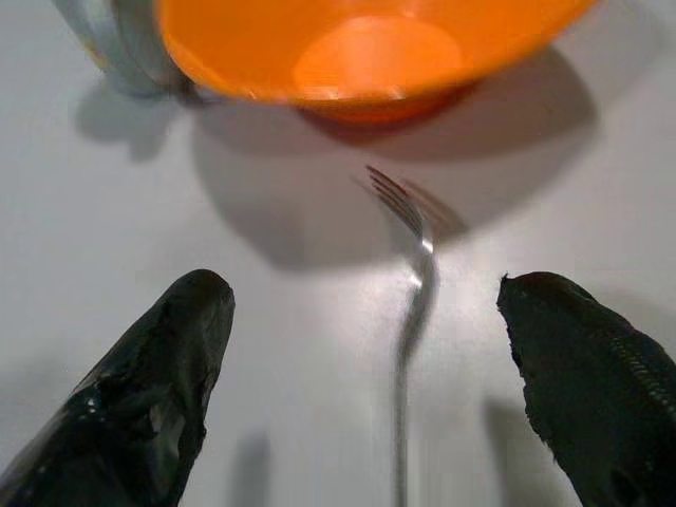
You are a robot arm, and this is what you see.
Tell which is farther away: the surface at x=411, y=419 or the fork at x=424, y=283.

the fork at x=424, y=283

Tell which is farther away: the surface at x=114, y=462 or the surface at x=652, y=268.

the surface at x=652, y=268

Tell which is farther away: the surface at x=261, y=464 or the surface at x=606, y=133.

the surface at x=606, y=133

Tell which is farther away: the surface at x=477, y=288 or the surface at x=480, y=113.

the surface at x=480, y=113

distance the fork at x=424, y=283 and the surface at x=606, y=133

103 mm

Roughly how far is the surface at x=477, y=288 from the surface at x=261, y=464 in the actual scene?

92 mm

